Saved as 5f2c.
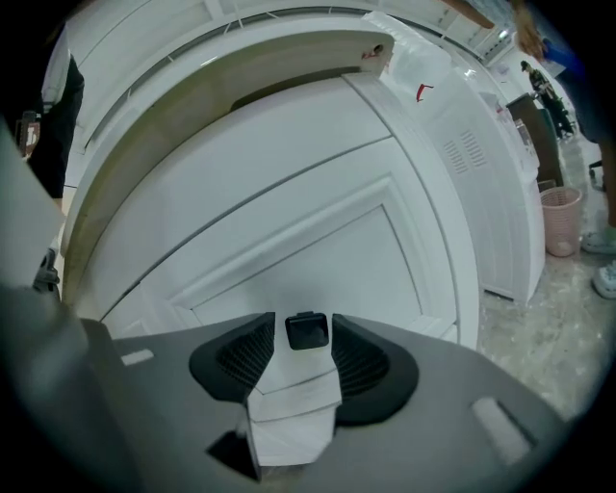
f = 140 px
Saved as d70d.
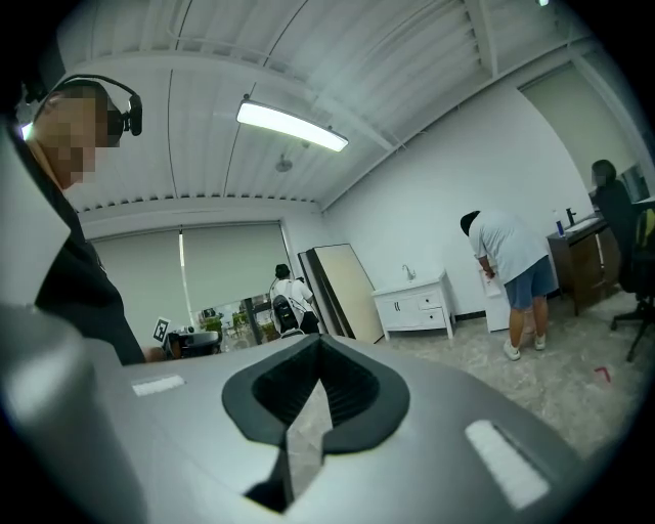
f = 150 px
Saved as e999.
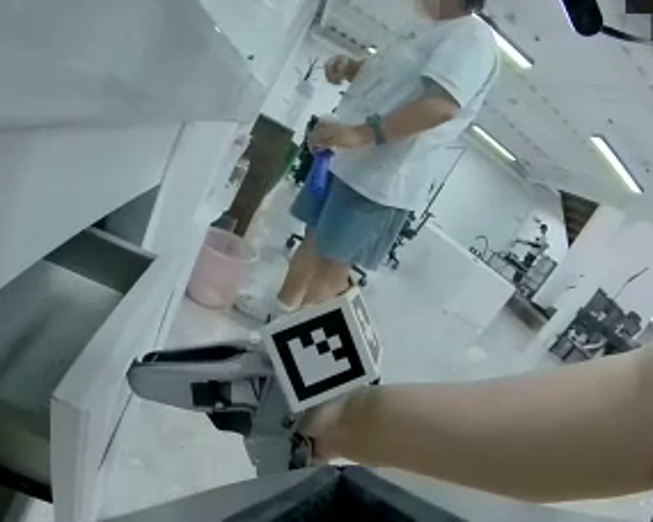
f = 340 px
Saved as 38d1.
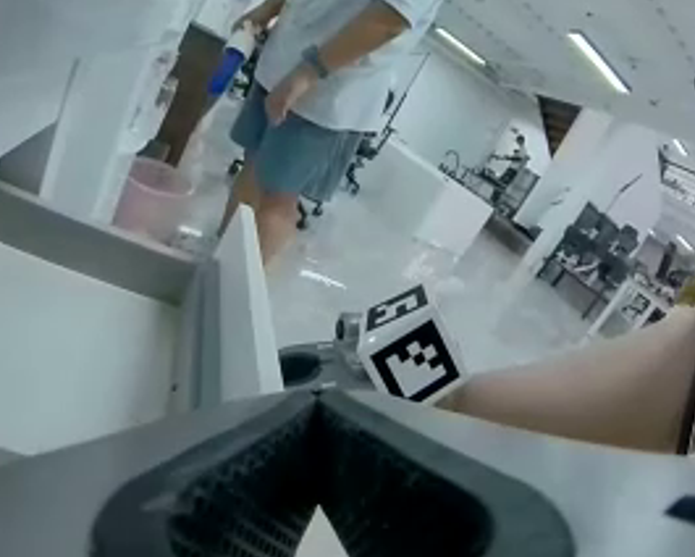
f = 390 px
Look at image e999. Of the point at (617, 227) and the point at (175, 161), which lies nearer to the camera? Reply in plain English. In the comparison between the point at (617, 227) and the point at (175, 161), the closer to the camera is the point at (175, 161).
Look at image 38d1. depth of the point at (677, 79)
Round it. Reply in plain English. The z-distance from the camera to the point at (677, 79) is 337 cm.
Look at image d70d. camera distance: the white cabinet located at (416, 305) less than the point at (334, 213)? Yes
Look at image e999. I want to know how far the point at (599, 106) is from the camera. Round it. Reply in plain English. From the lens, the point at (599, 106) is about 328 cm away.
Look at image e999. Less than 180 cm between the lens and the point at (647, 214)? No
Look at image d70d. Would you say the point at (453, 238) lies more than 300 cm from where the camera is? No
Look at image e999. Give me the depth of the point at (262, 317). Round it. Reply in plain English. Relative to the camera, the point at (262, 317) sits at a depth of 149 cm.
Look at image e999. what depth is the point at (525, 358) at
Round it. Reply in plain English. The depth of the point at (525, 358) is 377 cm.
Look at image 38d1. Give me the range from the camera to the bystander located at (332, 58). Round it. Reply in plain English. The bystander located at (332, 58) appears at a camera distance of 93 cm.
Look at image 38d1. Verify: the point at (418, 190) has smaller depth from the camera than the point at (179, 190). No
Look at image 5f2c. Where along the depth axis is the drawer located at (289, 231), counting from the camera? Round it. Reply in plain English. From where the picture was taken, the drawer located at (289, 231) is about 11 cm away.
